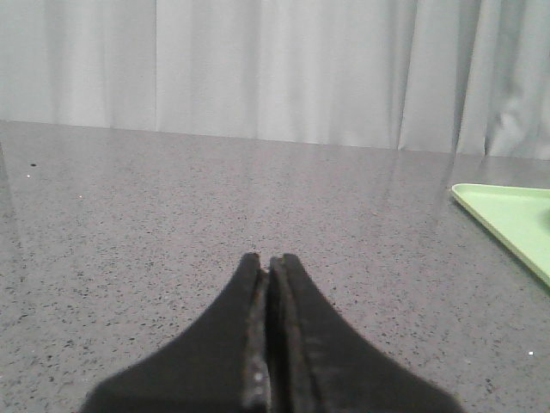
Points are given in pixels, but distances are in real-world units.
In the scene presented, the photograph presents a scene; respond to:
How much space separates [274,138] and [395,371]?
2.341 ft

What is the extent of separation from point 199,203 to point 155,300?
0.180 m

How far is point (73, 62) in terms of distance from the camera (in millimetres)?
726

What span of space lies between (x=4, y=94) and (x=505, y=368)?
836mm

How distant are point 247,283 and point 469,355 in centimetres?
21.2

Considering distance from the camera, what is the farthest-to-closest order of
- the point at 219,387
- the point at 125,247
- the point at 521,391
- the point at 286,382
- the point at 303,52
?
the point at 303,52 → the point at 125,247 → the point at 521,391 → the point at 286,382 → the point at 219,387

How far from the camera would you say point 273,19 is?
0.703 meters

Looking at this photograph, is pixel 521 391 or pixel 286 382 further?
pixel 521 391

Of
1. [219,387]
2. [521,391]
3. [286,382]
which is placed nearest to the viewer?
[219,387]

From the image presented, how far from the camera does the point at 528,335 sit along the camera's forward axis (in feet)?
0.900

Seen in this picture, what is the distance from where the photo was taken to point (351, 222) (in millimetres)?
433

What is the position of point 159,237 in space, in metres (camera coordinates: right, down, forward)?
(-0.102, 0.044, 0.371)

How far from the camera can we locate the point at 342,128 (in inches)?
30.10

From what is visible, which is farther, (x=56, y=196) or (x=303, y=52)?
(x=303, y=52)

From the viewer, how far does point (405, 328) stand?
0.273m

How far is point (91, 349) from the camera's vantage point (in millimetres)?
236

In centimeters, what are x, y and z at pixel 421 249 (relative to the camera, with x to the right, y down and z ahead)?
(13.2, 5.7, 38.3)

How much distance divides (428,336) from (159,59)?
24.57 inches

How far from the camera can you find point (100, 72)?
731 millimetres

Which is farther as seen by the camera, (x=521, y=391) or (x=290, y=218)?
(x=290, y=218)

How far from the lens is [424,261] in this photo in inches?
14.26

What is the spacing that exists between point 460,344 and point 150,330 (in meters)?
0.189

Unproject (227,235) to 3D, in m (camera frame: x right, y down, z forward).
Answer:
(-0.044, 0.043, 0.383)
